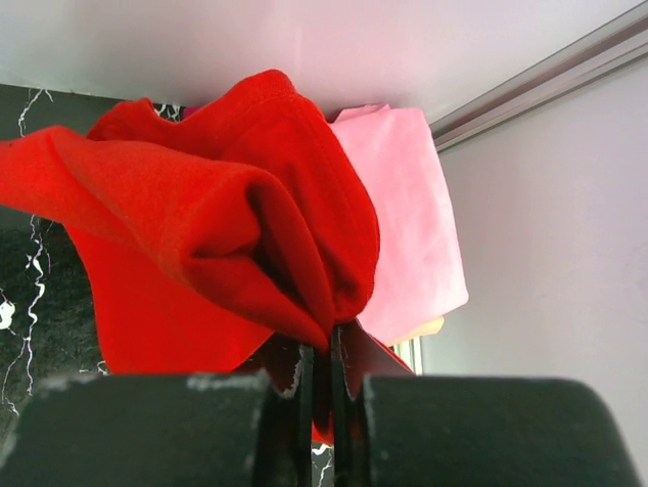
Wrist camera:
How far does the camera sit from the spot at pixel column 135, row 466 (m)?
Approximately 0.029 m.
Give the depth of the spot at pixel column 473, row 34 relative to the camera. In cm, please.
Approximately 29.1 cm.
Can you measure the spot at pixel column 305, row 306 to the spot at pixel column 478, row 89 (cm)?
Approximately 34.9 cm.
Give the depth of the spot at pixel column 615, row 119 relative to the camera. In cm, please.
Approximately 30.0 cm.
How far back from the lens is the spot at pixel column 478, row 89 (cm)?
Approximately 37.7 cm.
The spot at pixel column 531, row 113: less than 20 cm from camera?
No.
